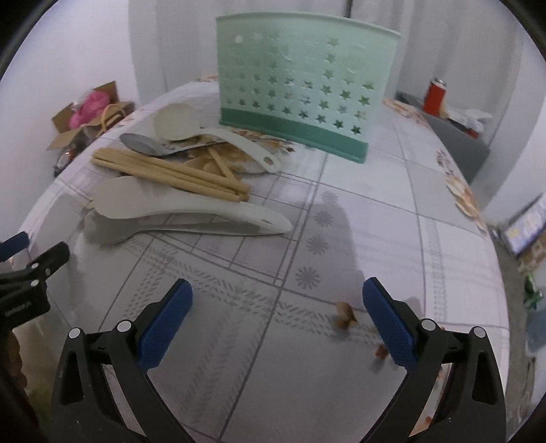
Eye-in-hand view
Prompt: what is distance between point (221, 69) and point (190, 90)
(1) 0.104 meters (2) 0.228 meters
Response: 2

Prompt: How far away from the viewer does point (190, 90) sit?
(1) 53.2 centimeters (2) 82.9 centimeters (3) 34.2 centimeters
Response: 3

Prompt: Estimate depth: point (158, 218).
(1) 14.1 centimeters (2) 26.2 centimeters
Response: 1

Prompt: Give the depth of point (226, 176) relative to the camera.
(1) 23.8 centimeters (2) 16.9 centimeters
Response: 2

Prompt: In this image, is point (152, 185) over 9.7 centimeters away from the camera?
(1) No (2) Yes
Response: 2

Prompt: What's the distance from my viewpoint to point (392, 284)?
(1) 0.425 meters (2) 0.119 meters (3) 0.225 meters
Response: 2

